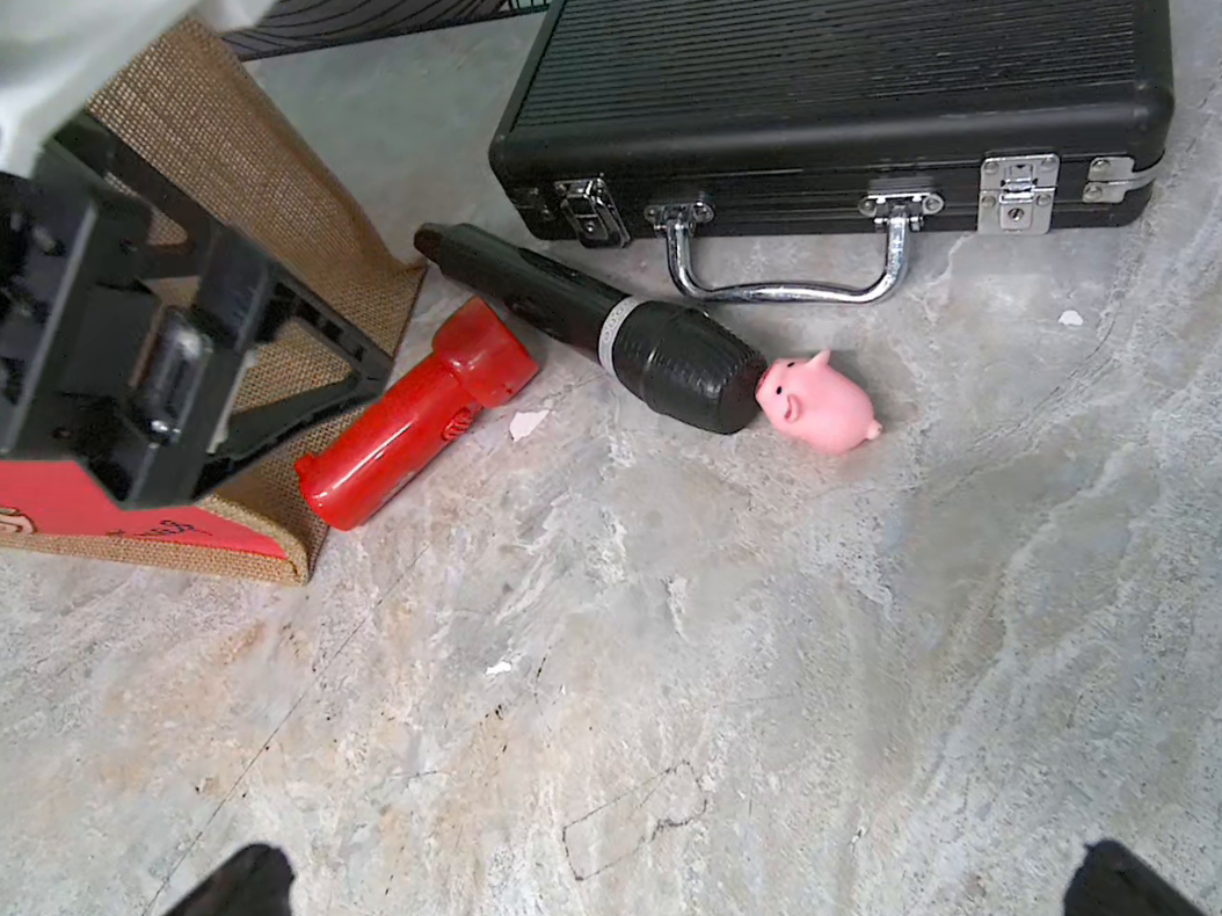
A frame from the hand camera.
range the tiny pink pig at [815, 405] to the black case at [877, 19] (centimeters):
17
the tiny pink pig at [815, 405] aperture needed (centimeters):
4
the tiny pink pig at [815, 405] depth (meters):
0.31
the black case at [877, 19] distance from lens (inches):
14
